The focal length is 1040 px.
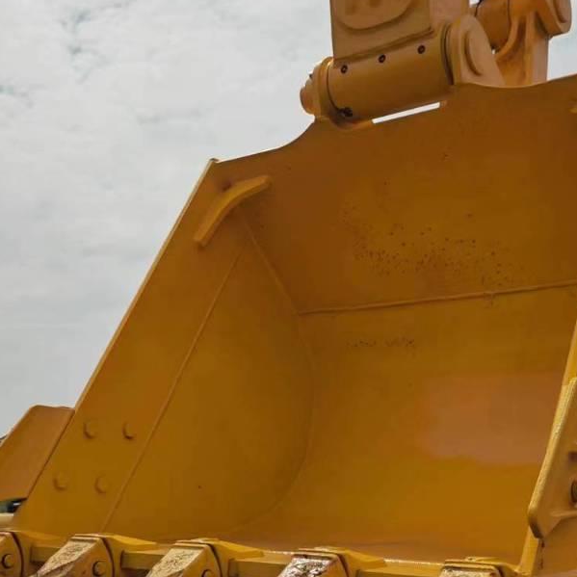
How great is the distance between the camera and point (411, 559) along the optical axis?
423cm

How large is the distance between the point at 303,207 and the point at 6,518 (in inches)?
241

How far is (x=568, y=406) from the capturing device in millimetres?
3475

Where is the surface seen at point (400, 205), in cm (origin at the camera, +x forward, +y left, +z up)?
(532, -57, 42)

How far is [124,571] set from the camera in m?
4.17

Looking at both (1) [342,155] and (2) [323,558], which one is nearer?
(2) [323,558]

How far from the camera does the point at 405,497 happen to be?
16.7 feet

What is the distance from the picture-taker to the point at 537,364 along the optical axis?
505 centimetres

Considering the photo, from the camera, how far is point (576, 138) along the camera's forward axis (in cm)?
474

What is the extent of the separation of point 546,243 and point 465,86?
88cm

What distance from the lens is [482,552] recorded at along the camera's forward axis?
4541 millimetres

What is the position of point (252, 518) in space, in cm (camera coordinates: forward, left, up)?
(536, 19, -120)

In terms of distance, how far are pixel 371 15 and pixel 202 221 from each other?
1.33 metres

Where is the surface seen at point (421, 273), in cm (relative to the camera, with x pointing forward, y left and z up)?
(543, -69, 8)

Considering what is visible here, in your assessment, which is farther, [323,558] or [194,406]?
[194,406]

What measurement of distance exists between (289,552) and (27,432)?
5.37 m

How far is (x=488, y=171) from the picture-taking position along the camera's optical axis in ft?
16.5

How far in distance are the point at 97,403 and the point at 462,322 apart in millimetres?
1908

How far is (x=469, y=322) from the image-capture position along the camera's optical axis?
17.5 ft

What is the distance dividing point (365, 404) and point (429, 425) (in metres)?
0.43
